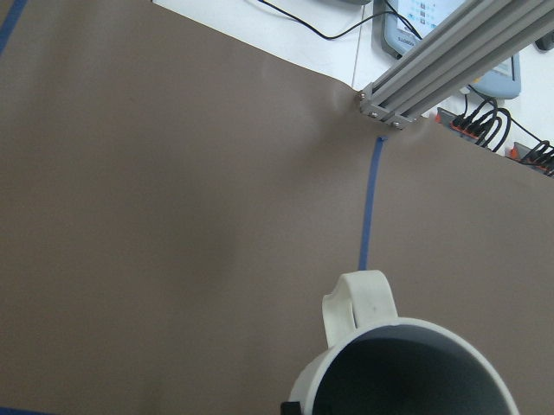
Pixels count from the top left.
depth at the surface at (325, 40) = 25.1 inches
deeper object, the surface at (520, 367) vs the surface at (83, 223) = the surface at (520, 367)
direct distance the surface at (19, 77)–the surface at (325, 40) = 17.3 inches
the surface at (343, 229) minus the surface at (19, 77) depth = 3.4 inches
